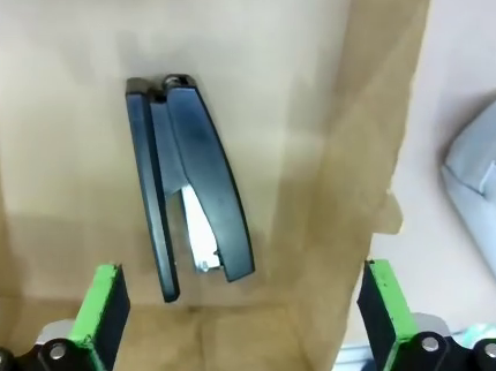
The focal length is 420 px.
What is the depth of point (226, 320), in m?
0.262
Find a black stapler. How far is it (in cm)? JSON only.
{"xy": [180, 156], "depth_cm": 20.5}
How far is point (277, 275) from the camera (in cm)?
26.4
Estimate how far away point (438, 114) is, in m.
0.232
